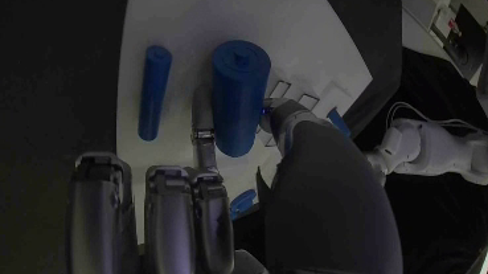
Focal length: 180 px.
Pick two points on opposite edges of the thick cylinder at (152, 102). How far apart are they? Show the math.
Physical span ≈ 5.1 cm
Opposite edges: (148, 140), (160, 46)
Span in pixels = sqrt((160 - 148)^2 + (140 - 46)^2) = 95 px
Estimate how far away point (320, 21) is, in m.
0.122
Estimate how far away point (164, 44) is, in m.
0.089
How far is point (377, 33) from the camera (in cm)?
17.1
